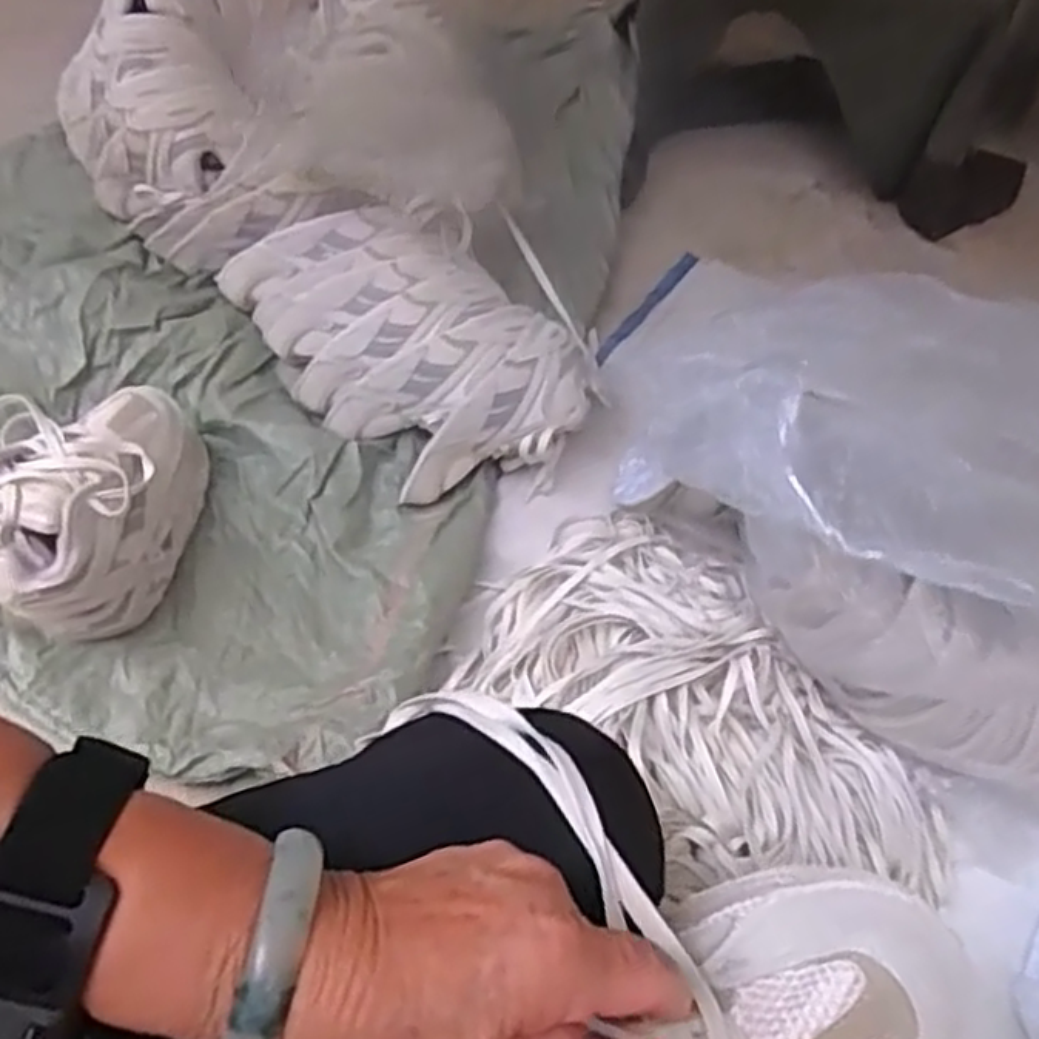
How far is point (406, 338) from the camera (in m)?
0.86
